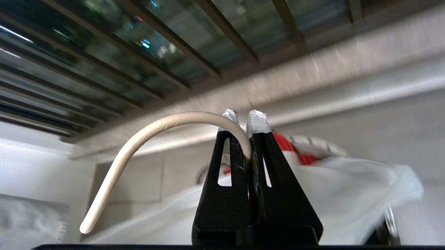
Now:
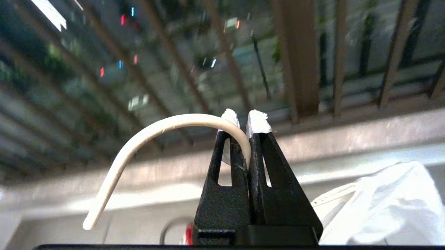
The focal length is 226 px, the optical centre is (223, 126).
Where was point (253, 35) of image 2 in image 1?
out of view
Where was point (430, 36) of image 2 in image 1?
out of view
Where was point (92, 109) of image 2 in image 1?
[98, 53]
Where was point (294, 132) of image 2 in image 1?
[354, 35]
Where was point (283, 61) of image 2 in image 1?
out of view
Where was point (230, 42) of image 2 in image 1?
out of view
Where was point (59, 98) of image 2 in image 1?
[60, 47]
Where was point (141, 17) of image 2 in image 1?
out of view
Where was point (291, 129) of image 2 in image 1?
[349, 31]
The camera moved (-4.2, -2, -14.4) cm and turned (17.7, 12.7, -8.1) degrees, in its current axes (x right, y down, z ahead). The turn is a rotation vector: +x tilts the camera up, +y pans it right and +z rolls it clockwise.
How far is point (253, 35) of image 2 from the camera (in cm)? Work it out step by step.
Match in image 1: out of view, so can't triangulate
Depth by eye: about 55.3 cm
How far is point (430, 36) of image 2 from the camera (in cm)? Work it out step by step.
Match in image 1: out of view, so can't triangulate
Depth by eye: about 54.1 cm
